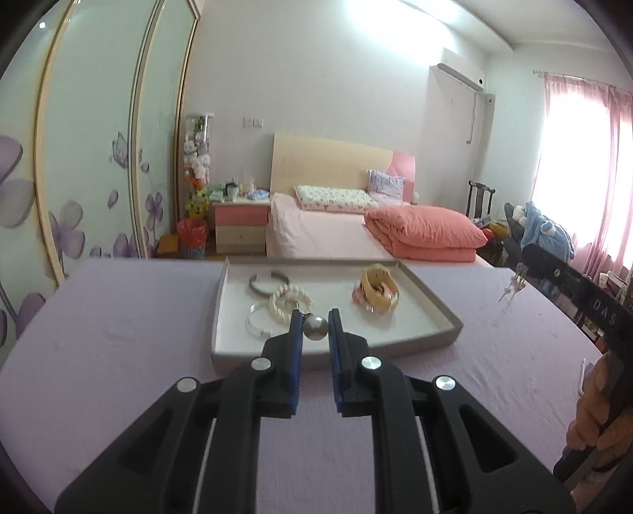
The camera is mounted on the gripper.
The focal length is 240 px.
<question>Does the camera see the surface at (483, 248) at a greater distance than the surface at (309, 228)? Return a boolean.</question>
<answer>true</answer>
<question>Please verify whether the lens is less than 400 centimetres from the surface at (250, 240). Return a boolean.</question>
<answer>true</answer>
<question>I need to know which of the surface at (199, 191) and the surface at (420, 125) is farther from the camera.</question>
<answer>the surface at (420, 125)</answer>
